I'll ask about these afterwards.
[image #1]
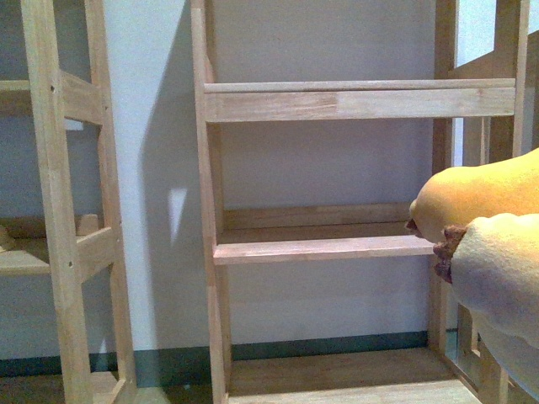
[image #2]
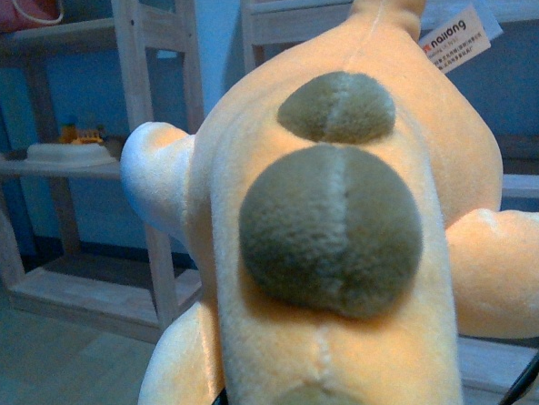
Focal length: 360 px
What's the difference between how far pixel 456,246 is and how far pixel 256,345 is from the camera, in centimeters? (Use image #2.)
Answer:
approx. 3.9 cm
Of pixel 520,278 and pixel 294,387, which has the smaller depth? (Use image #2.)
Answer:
pixel 294,387
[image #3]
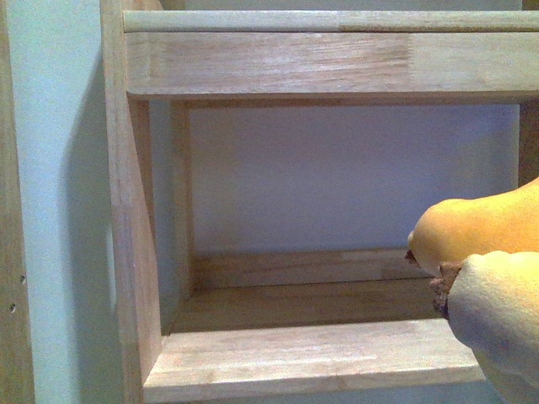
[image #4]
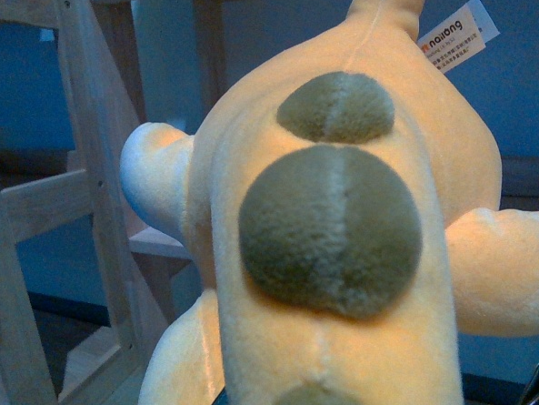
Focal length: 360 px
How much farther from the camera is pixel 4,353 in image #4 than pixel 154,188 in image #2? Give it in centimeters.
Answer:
35.6 cm
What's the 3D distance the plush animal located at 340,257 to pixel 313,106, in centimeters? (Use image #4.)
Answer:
approx. 2.8 cm
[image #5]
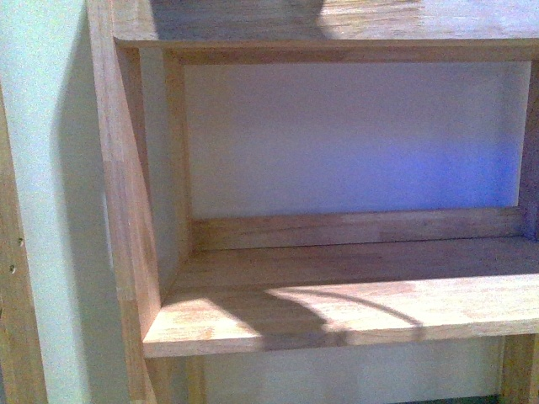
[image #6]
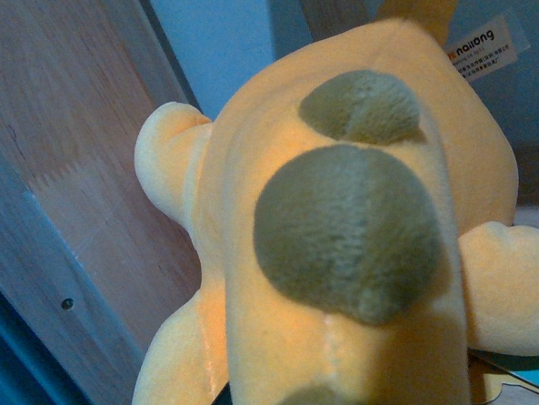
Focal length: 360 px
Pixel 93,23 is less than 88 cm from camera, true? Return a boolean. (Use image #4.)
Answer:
true
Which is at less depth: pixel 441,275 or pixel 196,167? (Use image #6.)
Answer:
pixel 441,275
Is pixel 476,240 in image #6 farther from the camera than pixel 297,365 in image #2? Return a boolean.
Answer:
true
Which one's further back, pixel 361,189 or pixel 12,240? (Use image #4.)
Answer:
pixel 12,240
